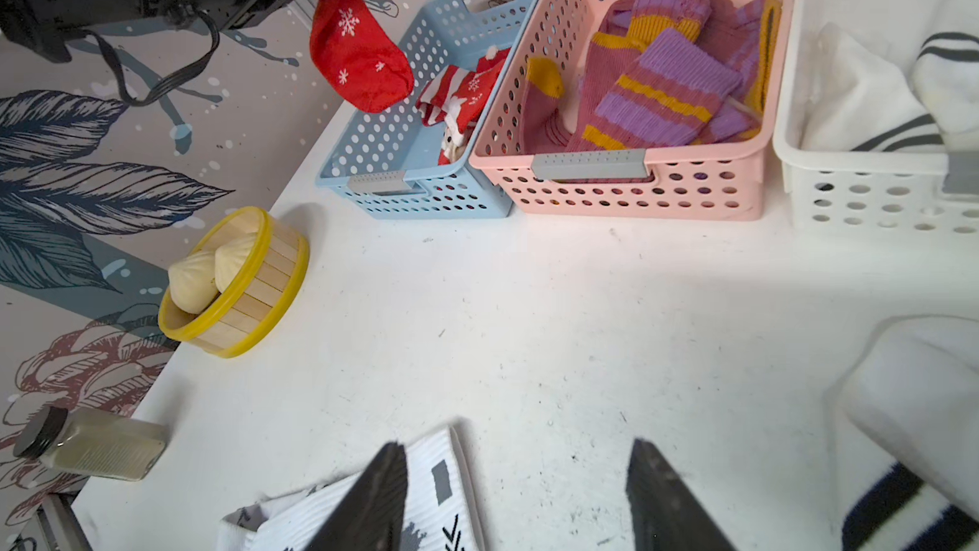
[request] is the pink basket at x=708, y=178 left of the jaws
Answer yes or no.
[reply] No.
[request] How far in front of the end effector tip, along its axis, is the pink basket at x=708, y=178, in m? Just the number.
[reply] 0.182
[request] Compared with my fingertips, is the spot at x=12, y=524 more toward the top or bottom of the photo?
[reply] Bottom.
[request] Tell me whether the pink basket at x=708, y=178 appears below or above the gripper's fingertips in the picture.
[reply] Above.
